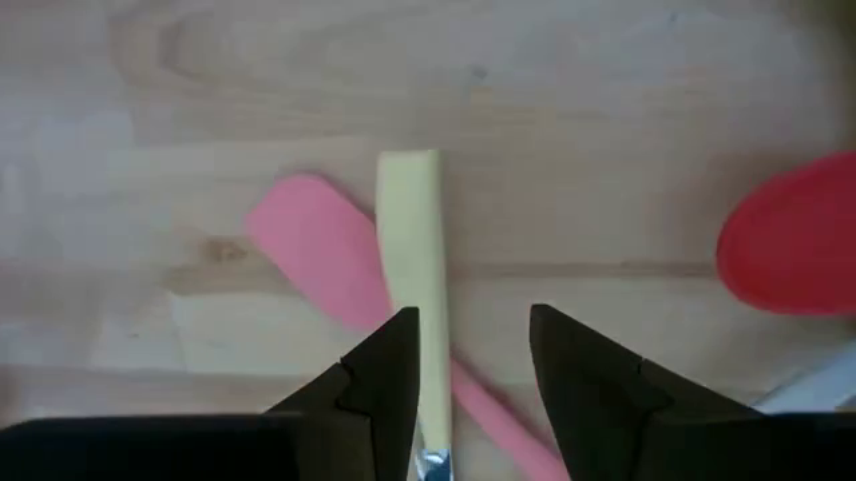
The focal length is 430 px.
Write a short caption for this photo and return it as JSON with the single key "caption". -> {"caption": "A robot gripper above colorful utensils on a wooden surface"}
In the approach direction, what's the distance between the fingertips and the cream stick located at (409, 241)? No need to be exact. -> 0.03 meters
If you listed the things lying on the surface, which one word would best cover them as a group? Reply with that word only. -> Utensils
Distance from the jaw tips to the pink spatula located at (321, 254) along the approach axis? No need to be exact. -> 0.04 meters
What direction, left or right, puts the gripper in line with the red spoon bowl located at (789, 234)? -> right
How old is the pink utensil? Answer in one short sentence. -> The photo can't show how old it is.
Could you tell me how far to the left or right the pink spatula located at (321, 254) is from the fingers? No need to be exact. -> 0.05 meters to the left
